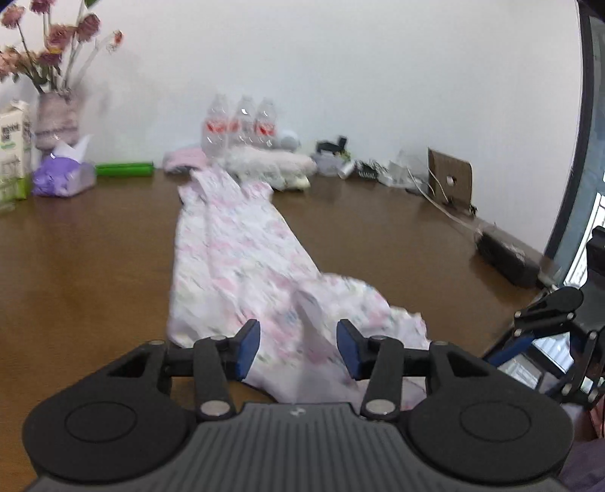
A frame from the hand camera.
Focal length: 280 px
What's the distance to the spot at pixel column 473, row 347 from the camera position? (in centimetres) 25.6
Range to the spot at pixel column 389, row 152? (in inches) 40.3
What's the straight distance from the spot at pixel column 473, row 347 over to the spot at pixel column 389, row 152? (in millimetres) 932
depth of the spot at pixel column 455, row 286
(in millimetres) 374
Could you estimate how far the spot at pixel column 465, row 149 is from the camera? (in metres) 1.177
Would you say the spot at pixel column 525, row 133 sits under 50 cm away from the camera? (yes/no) No
